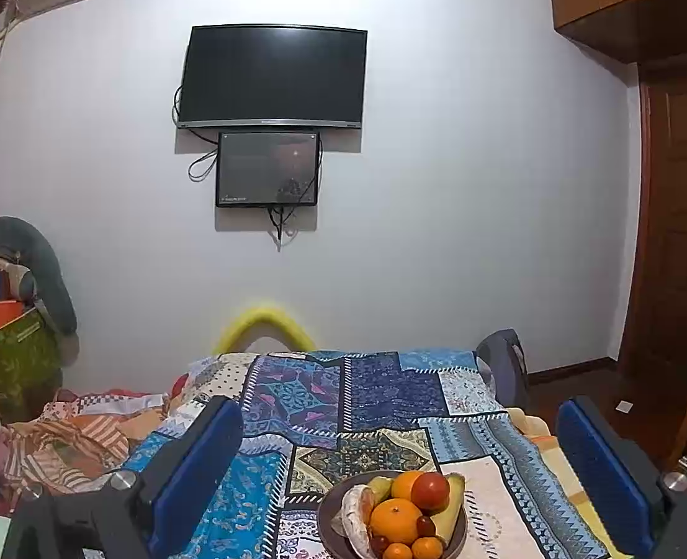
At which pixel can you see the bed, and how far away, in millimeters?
[388,387], 792 millimeters

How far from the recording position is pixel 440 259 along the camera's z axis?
1668 millimetres

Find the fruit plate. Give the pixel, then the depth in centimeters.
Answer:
[332,536], 39.8 centimeters

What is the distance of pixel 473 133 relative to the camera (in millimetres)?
1581

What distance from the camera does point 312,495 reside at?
0.483m

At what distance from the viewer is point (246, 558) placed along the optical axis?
36.4cm

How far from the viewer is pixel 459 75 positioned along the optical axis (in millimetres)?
1517

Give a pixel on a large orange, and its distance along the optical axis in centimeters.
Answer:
(396, 520), 38.4 centimeters

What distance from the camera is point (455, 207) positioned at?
5.360ft

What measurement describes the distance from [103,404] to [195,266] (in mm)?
732

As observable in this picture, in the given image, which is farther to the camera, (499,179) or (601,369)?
(601,369)

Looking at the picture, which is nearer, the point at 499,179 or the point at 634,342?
the point at 499,179

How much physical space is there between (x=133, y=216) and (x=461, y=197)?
55.82 inches

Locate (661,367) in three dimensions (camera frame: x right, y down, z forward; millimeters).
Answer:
(1840, 516, 1623)

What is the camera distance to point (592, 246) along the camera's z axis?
183.9 cm

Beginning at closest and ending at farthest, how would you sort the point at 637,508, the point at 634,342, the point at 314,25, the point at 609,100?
the point at 637,508
the point at 314,25
the point at 609,100
the point at 634,342

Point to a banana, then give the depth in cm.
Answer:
(450, 508), 40.7 cm

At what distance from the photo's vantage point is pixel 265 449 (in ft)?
1.874

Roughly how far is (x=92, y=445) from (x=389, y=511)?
0.792 meters

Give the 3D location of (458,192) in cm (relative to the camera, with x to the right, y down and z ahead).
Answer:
(50.8, -39.1, 162.4)

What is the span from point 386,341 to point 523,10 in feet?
6.158
